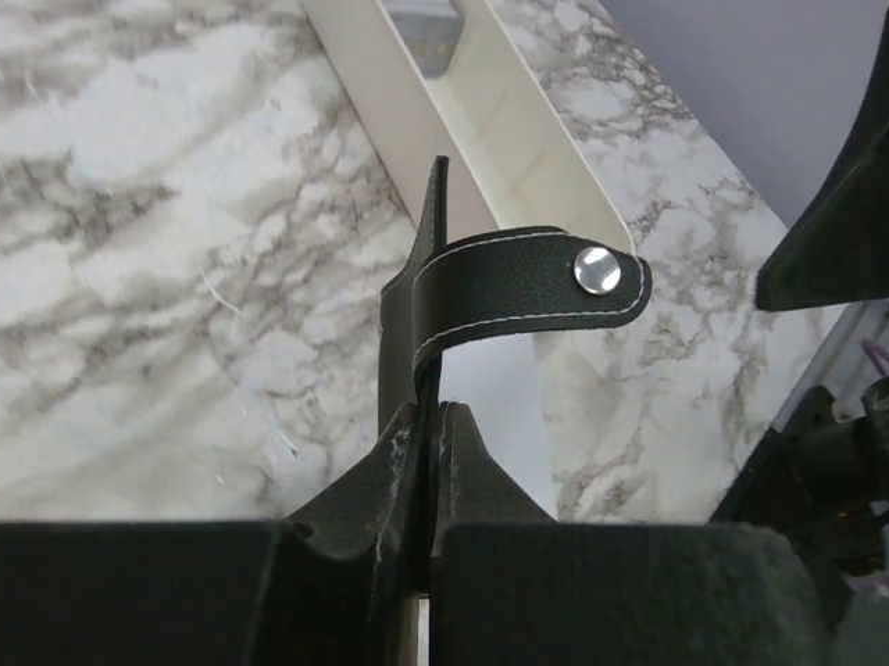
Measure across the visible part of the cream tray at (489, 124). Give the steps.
Physical size ≈ 12.3 cm
Edges: (389, 173), (537, 83)
Size in the image = sqrt((537 - 389)^2 + (173 - 83)^2) = 173 px
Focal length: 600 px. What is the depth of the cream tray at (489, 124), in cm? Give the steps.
Depth = focal length * physical size / size in the image = 600 * 12.3 / 173 = 42.7 cm
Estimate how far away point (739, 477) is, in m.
0.46
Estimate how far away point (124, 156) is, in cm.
34.4
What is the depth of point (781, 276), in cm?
18.6
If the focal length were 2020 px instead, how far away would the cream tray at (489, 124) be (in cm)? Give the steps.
Depth = focal length * physical size / size in the image = 2020 * 12.3 / 173 = 143.6 cm
